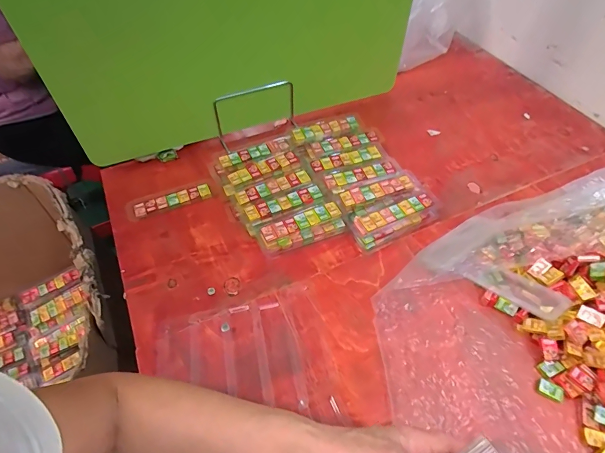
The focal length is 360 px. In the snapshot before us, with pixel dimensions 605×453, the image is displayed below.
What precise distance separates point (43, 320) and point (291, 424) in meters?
0.716

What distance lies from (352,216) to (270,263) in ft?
0.476

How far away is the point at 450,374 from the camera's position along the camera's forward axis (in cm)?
43.0

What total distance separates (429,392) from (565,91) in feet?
2.451

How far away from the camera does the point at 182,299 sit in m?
0.490

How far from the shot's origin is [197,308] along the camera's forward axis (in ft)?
1.584

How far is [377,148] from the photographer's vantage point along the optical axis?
2.073 ft

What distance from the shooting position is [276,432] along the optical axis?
12.23 inches

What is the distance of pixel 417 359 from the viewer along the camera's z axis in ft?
1.445

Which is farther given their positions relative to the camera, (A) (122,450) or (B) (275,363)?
(B) (275,363)

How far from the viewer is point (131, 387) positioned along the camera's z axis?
0.332 metres

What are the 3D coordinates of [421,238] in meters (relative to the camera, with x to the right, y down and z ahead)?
(0.183, 0.019, 0.559)

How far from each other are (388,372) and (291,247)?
0.209m

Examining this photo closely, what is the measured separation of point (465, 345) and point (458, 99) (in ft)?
1.856

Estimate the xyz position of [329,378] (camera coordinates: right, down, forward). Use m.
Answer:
(0.031, 0.177, 0.424)

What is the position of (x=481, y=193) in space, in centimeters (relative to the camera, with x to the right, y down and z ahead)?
(30.5, -5.6, 61.7)

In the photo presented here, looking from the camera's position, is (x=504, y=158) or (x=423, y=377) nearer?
(x=423, y=377)

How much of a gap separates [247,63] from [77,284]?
63.4 cm

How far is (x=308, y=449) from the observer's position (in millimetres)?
298

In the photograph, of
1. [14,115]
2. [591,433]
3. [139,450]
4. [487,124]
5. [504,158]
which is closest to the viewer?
[139,450]

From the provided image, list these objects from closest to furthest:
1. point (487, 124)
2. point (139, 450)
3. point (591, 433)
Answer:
point (139, 450)
point (591, 433)
point (487, 124)

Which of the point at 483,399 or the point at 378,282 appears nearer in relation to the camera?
the point at 483,399

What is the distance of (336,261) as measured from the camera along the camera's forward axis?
1.733 ft
